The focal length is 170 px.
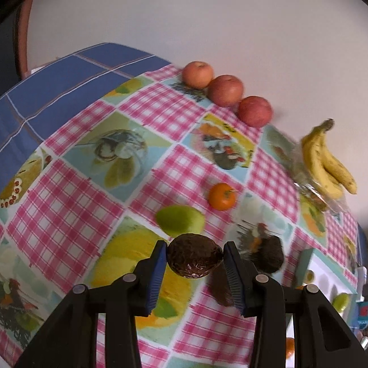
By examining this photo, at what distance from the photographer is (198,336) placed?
14.0cm

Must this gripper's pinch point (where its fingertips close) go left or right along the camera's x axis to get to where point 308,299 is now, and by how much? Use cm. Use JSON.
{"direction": "right", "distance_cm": 4.6}

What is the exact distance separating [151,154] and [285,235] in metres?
0.245

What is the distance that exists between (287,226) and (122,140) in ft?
0.957

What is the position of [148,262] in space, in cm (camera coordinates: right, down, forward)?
(-2.0, 4.2, 8.5)

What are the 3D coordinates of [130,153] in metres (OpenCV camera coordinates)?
(-0.072, -0.042, 0.224)

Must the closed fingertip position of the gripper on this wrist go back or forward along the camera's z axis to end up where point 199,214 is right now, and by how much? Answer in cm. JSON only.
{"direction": "forward", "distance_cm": 5.3}

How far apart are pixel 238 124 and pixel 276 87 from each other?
15.4cm

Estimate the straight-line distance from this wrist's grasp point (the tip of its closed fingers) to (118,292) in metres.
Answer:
0.076

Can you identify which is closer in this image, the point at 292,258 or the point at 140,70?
the point at 292,258

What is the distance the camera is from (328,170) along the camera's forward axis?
11.13 inches

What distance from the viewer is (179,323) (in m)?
0.144

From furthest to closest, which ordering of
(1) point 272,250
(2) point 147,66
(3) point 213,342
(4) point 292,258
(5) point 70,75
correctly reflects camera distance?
(2) point 147,66, (5) point 70,75, (4) point 292,258, (1) point 272,250, (3) point 213,342

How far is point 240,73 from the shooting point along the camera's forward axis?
0.350 metres

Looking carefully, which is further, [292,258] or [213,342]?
[292,258]

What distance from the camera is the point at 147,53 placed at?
1.298 ft

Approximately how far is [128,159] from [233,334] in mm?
264

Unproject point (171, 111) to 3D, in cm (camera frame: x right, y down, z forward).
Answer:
(-2.3, -12.5, 28.2)

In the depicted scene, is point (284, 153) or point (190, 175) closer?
point (190, 175)

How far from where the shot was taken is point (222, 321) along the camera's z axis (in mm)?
156

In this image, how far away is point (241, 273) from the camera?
0.239 feet

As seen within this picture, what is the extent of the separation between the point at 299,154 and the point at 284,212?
12.7cm

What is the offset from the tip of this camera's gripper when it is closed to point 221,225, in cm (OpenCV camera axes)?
(4.2, 0.7, 9.1)

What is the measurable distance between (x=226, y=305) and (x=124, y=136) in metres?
0.253

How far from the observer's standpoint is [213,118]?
12.38 inches

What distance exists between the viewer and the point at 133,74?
31.9cm

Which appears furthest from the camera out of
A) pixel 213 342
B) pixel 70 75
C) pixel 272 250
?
pixel 70 75
